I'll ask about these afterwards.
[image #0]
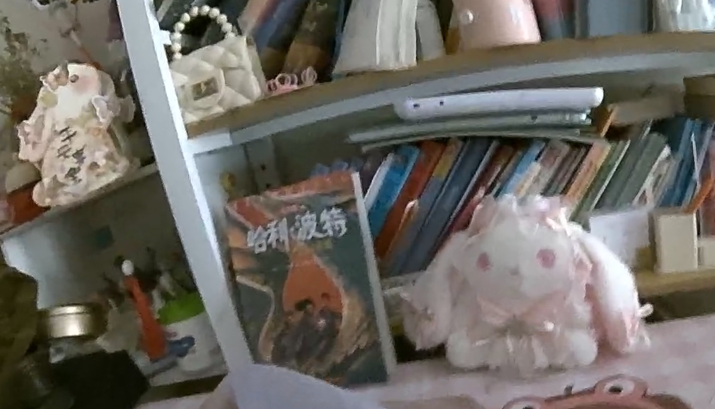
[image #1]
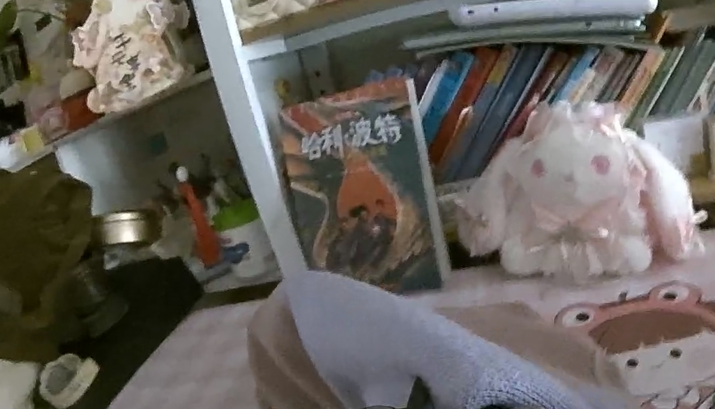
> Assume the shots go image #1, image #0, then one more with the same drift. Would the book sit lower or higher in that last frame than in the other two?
lower
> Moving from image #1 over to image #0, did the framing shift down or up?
up
